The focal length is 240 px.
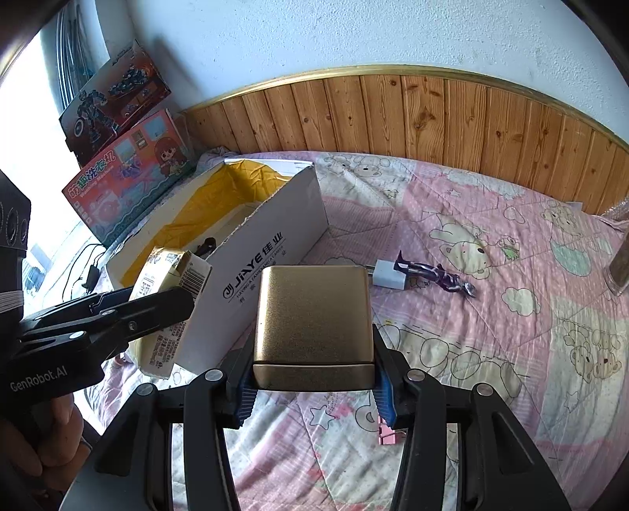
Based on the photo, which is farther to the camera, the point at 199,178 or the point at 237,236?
the point at 199,178

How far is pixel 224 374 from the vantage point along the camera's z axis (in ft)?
0.25

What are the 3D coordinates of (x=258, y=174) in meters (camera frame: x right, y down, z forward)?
(-0.097, -0.161, 0.395)

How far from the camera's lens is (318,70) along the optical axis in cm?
42.5

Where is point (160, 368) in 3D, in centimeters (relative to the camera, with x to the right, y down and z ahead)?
(-8.5, 5.6, 10.6)

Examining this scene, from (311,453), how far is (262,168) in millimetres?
408

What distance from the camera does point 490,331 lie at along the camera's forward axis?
22.4cm

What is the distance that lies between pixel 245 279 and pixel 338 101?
0.47 m

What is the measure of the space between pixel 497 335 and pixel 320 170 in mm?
483

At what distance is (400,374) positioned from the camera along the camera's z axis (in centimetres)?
7.8

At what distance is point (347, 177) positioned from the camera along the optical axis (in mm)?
496

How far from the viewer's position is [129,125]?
54.0 cm

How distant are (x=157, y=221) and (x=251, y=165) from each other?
0.640 ft

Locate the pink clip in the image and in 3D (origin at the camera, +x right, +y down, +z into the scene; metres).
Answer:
(389, 434), at (0.071, 0.159, 0.180)

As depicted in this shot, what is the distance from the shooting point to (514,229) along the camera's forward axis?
302mm

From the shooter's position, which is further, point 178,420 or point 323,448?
point 323,448

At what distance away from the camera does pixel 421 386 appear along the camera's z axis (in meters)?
0.07

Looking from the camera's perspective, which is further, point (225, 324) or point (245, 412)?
point (225, 324)

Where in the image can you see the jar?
[620,267]
